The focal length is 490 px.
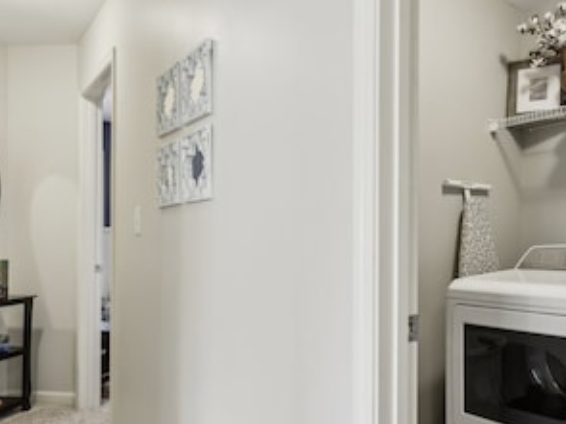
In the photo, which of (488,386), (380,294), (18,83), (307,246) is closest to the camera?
(380,294)

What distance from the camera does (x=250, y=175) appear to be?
57.7 inches

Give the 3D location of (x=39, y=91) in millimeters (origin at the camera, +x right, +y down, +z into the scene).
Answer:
(-1612, -799, 3764)

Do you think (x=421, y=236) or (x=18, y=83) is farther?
(x=18, y=83)

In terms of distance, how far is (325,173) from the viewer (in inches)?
45.2

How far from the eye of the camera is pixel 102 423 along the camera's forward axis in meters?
3.18

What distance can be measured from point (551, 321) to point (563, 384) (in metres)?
0.22

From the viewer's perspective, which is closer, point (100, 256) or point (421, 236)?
point (421, 236)

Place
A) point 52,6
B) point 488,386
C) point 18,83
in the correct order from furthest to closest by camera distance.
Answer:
1. point 18,83
2. point 52,6
3. point 488,386

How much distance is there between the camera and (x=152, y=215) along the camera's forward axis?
225 cm

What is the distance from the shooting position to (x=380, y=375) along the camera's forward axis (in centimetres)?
96

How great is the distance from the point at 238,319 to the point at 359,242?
61cm

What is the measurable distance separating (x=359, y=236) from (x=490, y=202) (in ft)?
5.55

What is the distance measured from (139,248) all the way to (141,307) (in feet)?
0.89

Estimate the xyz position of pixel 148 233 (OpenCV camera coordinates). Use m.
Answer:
(-0.56, 0.11, 2.28)

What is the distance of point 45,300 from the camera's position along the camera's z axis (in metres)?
3.66

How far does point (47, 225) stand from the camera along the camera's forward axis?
3.70 m

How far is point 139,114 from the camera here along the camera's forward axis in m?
2.46

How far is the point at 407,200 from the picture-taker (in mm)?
1018

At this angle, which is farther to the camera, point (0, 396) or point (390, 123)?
point (0, 396)

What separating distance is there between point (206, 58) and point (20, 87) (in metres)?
2.54

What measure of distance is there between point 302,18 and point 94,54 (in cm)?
236

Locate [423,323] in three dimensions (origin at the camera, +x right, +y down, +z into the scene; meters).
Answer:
(0.68, 0.54, 2.24)
